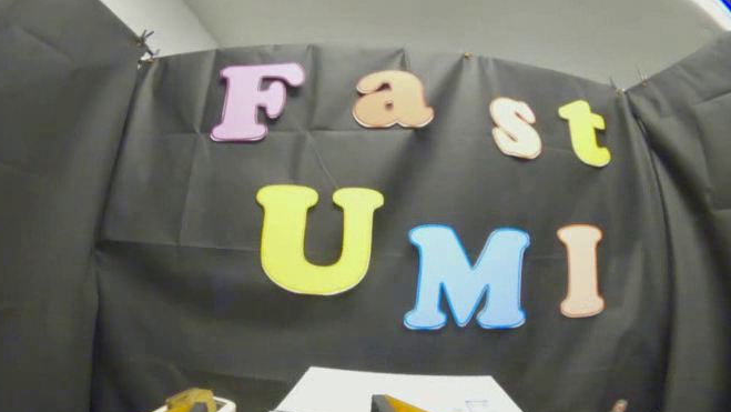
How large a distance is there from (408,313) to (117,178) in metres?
0.997

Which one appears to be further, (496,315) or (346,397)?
(496,315)

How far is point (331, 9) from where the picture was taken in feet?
7.581

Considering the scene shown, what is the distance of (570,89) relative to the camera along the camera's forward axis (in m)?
1.237

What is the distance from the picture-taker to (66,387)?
0.590 metres

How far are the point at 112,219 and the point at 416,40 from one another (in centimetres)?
259.3

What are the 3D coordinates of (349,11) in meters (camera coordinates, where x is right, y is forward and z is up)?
(-0.027, 2.329, 1.678)

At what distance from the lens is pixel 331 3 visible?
2262 mm

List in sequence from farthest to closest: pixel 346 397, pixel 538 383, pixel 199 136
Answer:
pixel 199 136 → pixel 538 383 → pixel 346 397

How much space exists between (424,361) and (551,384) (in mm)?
451

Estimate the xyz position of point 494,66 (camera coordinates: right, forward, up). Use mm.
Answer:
(534, 1247, 628)

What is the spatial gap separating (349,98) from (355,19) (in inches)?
69.50

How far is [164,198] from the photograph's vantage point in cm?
94.6

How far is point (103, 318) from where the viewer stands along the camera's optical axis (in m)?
0.798

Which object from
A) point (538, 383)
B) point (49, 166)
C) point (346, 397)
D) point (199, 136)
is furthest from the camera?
point (199, 136)

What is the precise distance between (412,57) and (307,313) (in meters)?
1.071

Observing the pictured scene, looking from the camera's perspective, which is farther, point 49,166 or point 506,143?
point 506,143

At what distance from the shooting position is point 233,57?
1176mm

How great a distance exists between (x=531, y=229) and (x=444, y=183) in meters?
0.325

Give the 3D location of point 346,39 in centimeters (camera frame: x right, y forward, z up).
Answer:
(-8.1, 260.7, 154.2)

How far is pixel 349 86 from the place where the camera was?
1.160 metres

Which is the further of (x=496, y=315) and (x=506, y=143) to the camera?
(x=506, y=143)

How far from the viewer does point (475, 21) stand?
2.276 meters
